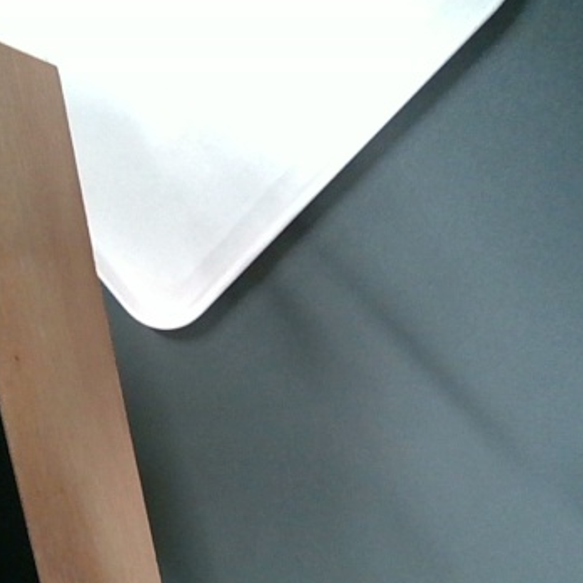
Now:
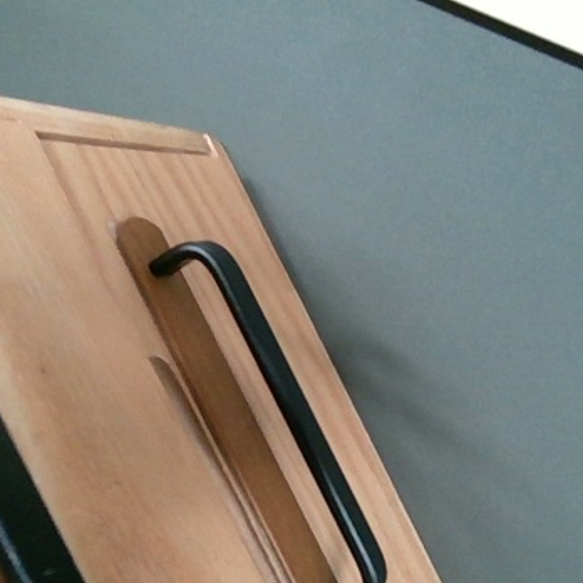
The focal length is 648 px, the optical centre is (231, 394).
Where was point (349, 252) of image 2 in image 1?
out of view
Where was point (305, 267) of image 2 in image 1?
out of view
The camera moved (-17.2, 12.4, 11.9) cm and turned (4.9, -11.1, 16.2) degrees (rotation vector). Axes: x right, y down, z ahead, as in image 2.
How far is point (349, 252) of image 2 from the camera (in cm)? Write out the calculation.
Same point in image 1: out of view, so can't triangulate
Depth by eye ~ 36.6 cm
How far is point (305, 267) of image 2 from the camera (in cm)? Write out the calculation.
Same point in image 1: out of view, so can't triangulate
Depth by eye ~ 38.1 cm
